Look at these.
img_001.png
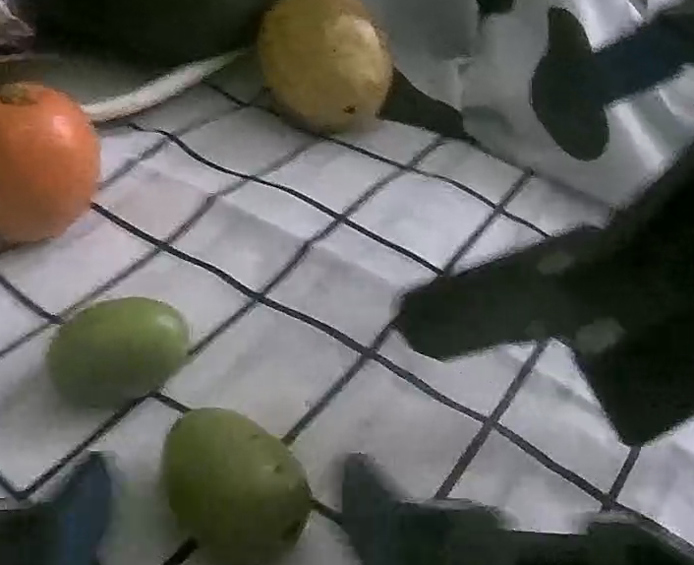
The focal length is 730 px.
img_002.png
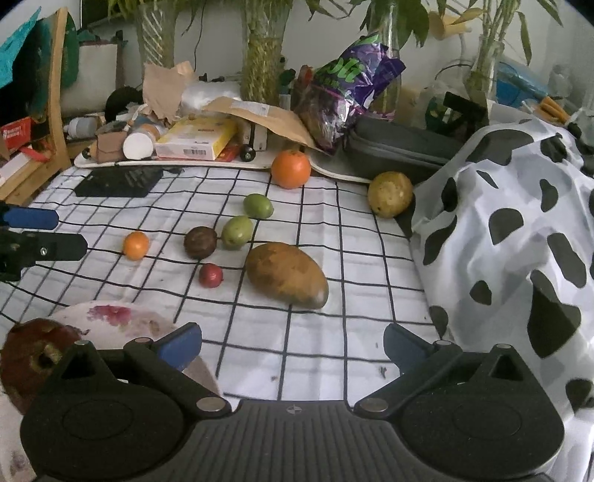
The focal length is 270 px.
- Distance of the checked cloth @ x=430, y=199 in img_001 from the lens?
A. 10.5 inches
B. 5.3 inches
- A.
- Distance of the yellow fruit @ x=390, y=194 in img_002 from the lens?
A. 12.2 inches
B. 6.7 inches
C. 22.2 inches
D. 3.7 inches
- A.
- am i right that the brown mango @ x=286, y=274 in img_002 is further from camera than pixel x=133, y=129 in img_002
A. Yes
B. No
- B.
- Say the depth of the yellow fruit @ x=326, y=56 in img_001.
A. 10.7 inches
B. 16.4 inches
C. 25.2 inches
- A.
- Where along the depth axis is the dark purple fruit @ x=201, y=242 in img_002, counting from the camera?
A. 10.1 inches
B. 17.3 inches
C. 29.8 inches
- A.
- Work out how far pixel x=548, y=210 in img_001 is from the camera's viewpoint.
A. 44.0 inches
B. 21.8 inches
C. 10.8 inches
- C.
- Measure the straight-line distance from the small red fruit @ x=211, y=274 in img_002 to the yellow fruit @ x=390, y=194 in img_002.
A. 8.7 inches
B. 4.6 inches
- A.
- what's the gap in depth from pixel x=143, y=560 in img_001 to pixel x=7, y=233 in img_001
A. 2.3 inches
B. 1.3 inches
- A.
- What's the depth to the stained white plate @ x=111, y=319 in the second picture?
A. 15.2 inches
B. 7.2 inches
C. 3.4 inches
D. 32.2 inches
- B.
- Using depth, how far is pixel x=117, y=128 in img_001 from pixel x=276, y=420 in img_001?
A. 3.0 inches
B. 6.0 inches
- B.
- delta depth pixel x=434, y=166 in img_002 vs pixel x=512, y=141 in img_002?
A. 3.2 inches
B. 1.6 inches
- A.
